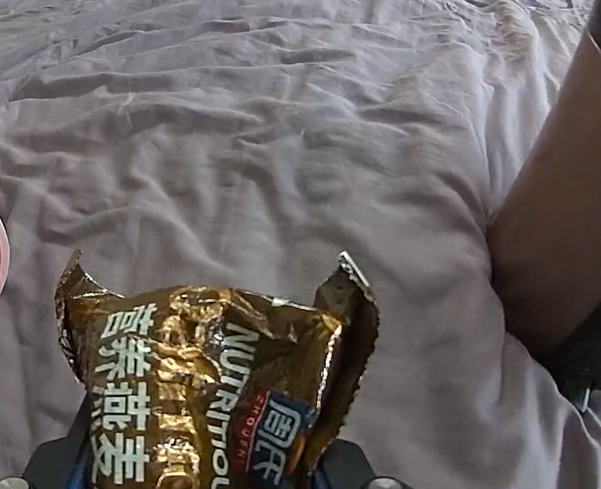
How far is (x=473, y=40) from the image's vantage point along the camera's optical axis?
18.90 inches

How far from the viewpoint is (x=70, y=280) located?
0.361 feet

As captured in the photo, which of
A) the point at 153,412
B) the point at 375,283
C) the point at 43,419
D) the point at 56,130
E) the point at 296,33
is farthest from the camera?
the point at 296,33

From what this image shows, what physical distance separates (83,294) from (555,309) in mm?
222

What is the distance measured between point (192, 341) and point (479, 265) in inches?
7.68

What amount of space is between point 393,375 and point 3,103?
0.39m

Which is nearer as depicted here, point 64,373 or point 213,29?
point 64,373

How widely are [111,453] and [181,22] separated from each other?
1.531 feet

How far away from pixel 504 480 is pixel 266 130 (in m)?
0.25

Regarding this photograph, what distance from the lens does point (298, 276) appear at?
0.24 metres

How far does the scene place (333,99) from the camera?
0.34m

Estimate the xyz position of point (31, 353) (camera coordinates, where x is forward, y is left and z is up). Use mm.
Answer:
(199, 133, -54)

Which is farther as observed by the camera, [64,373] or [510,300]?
[510,300]

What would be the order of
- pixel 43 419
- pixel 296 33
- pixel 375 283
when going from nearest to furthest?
1. pixel 43 419
2. pixel 375 283
3. pixel 296 33

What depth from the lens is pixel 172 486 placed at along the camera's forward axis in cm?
7.8

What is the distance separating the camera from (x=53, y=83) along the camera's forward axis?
35.2 centimetres

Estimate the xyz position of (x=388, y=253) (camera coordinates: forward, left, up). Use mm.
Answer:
(249, -48, -4)

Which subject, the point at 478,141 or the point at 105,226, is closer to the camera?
the point at 105,226

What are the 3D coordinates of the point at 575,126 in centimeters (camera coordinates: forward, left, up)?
(18.5, -13.3, 5.6)

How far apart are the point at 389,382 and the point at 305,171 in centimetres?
14.2

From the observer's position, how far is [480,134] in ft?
1.06

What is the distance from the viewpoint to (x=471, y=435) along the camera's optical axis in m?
0.18

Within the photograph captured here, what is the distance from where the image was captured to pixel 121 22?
0.43m
